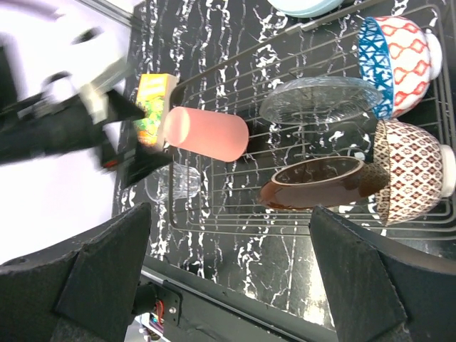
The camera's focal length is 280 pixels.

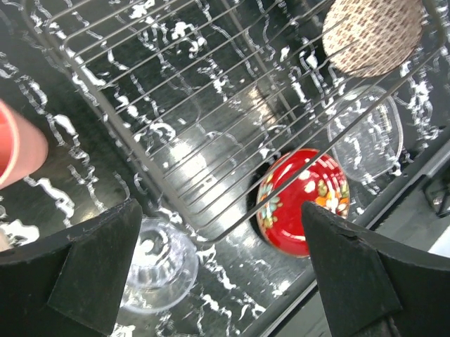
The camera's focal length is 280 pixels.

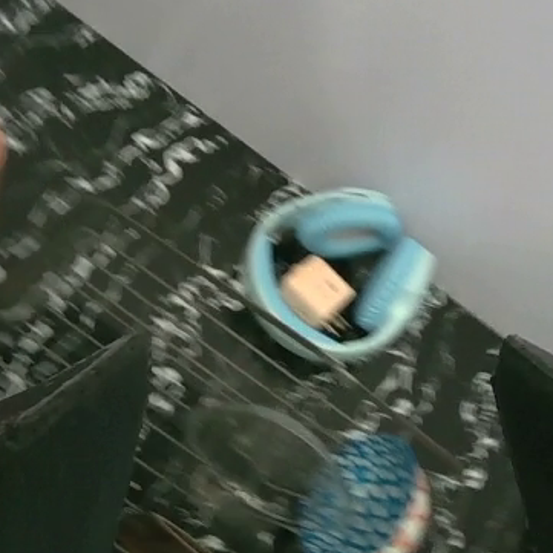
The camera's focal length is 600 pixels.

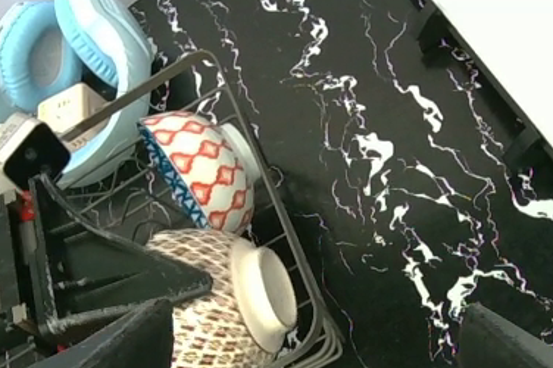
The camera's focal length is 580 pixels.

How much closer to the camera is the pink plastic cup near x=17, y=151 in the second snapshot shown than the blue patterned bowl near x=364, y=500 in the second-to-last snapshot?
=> 284mm.
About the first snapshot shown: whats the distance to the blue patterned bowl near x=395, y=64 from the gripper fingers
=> 231mm.
